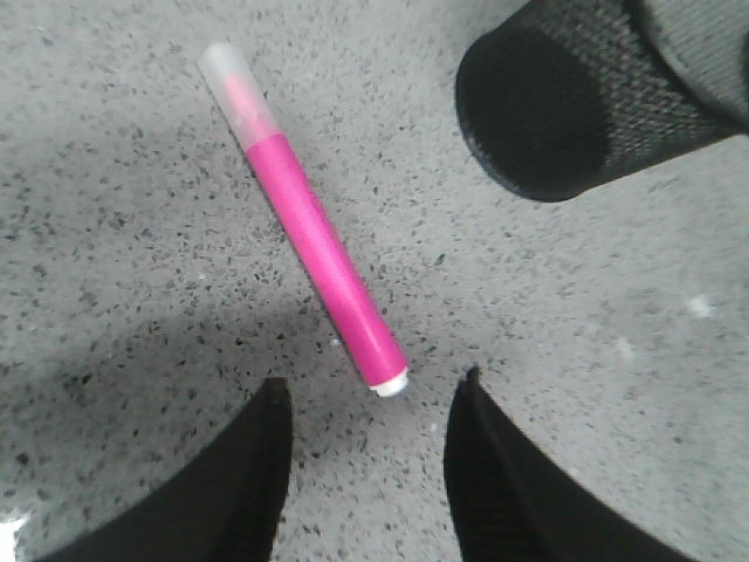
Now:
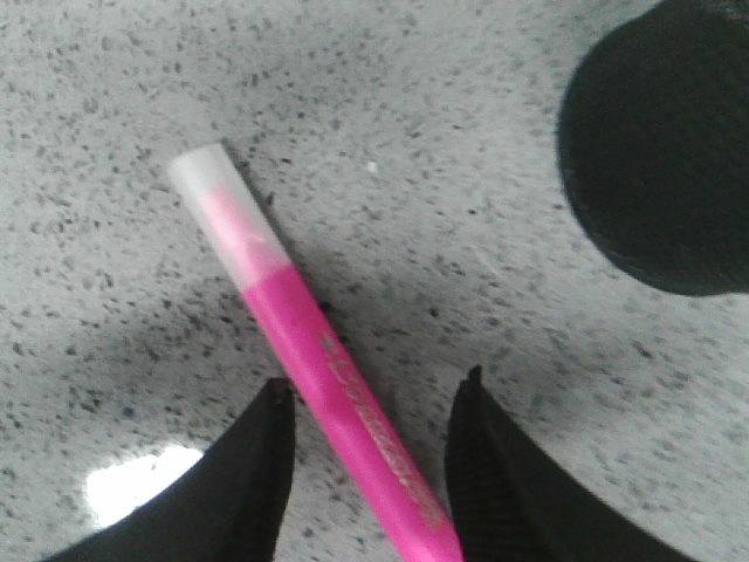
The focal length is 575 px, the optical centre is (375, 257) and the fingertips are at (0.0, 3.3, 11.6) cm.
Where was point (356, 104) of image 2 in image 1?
[328, 44]
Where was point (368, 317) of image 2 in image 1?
[331, 187]
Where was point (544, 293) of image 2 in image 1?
[447, 187]
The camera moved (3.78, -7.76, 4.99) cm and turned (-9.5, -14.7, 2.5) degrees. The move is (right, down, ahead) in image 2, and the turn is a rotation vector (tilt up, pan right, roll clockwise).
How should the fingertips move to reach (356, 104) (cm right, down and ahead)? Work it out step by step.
Same point in image 1: (328, 44)
Lens distortion: small
With the camera's turn undone = (328, 44) rotated by (9.5, 14.7, -2.5) degrees = (467, -77)
Shift in y = -77 - 104 = -181 px
Pixels from centre = -77 - 257 = -334 px
Depth = (focal length * move down - pixels from centre * move ahead) / shift = (575 * (-7.76) - (-334) * 4.99) / (-181) = (-4462 - (-1666.66)) / (-181) = -2795.34 / (-181) = 15.4 cm
Right of the camera = (x - centre x) * depth / focal length = (356 - 375) * 15.4 / 575 = -0.5 cm
Down from the camera = (y - centre y) * depth / focal length = (104 - 257) * 15.4 / 575 = -4.1 cm
Offset = (right, down, depth) - fingertips = (-0.5, -4.1, 15.4) - (0.0, 3.3, 11.6) = (-0.5, -7.4, 3.8) cm
Between the fingers? no
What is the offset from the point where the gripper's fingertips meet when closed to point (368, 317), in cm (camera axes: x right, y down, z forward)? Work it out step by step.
Same point in image 1: (331, 187)
Lens distortion: small
With the camera's turn undone = (331, 187) rotated by (9.5, 14.7, -2.5) degrees = (476, 84)
Shift in y = 84 - 317 = -233 px
Pixels from centre = 84 - 257 = -173 px
Depth = (focal length * move down - pixels from centre * move ahead) / shift = (575 * (-7.76) - (-173) * 4.99) / (-233) = (-4462 - (-863.27)) / (-233) = -3598.73 / (-233) = 15.4 cm
Right of the camera = (x - centre x) * depth / focal length = (368 - 375) * 15.4 / 575 = -0.2 cm
Down from the camera = (y - centre y) * depth / focal length = (317 - 257) * 15.4 / 575 = 1.6 cm
Offset = (right, down, depth) - fingertips = (-0.2, 1.6, 15.4) - (0.0, 3.3, 11.6) = (-0.2, -1.7, 3.8) cm
Between the fingers? no
